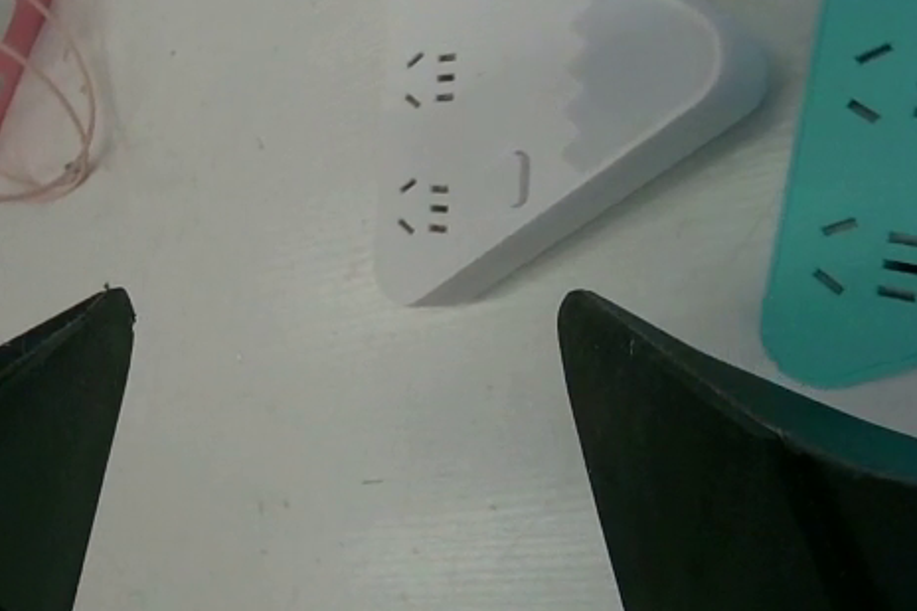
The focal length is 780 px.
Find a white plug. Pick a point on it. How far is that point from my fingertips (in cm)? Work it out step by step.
Where the fingertips would meet: at (344, 309), depth: about 14.9 cm
White plug: at (558, 74), depth: about 21.6 cm
Forward = object depth - fingertip depth = 21.6 - 14.9 = 6.7 cm
Right of the fingertips: about 5.9 cm
Down from the fingertips: about -5.7 cm
Total distance = sqrt(forward^2 + right^2 + down^2) = sqrt(6.7^2 + 5.9^2 + (-5.7)^2) = 10.6 cm
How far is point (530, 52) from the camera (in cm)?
22.3
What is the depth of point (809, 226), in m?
0.190
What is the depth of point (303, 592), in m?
0.324
